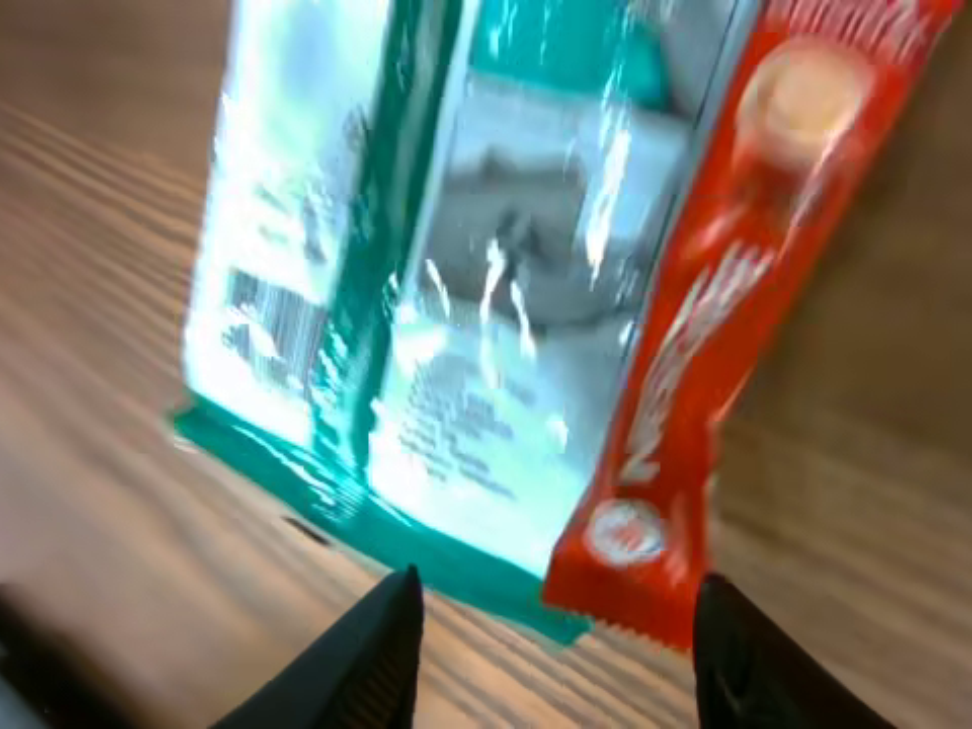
fingertips to the green packet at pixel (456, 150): 9.4 cm
